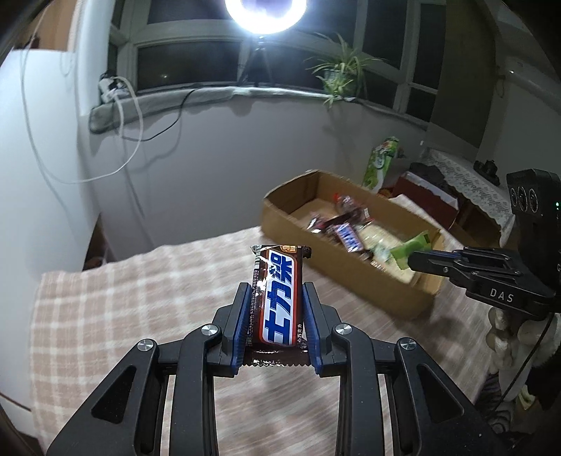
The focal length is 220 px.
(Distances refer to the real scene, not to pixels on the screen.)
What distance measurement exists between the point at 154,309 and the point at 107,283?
88mm

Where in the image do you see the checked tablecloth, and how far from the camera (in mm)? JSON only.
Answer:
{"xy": [123, 298], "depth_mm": 206}

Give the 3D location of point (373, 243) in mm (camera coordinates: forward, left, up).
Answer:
(274, -133, -13)

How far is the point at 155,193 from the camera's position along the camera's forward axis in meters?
0.592

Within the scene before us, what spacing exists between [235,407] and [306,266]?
196 millimetres

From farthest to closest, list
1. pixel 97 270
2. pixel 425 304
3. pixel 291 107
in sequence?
pixel 291 107 > pixel 97 270 > pixel 425 304

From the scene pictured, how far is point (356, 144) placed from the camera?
81.5cm

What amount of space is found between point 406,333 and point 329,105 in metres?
0.616

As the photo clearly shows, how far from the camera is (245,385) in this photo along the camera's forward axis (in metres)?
0.162

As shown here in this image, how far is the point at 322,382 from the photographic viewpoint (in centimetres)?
16.9

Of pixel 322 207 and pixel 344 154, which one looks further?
pixel 344 154

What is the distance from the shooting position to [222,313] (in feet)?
0.299

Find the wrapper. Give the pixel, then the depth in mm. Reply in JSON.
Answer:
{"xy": [410, 247], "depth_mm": 180}

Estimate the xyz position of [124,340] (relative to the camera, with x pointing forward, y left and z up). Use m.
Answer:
(0.168, 0.164, -0.115)

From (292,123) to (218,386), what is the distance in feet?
2.335

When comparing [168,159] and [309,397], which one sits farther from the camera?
[168,159]

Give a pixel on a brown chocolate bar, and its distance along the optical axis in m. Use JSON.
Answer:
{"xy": [279, 298], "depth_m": 0.109}

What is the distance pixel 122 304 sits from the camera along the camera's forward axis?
0.199m

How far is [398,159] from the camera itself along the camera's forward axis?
82.3 centimetres

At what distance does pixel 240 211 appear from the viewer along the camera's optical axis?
0.778m
